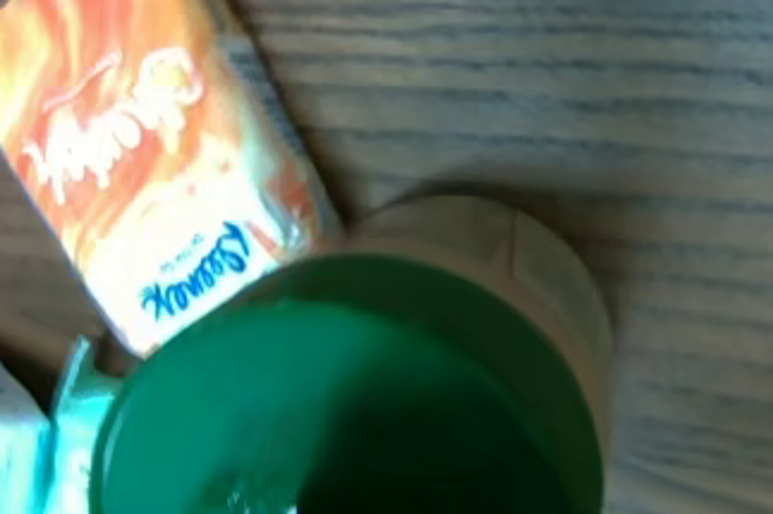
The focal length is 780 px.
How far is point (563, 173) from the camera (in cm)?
16.4
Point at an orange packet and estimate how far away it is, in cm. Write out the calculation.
Pixel: (108, 75)
Opposite edges: (31, 200), (257, 56)
Size in the image = √((257 - 31)² + (200 - 56)²) = 268 px
Actual size ≈ 5.4 cm
Depth = focal length × actual size / size in the image = 780 × 5.4 / 268 = 15.7 cm
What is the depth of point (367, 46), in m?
0.164
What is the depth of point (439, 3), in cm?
16.0
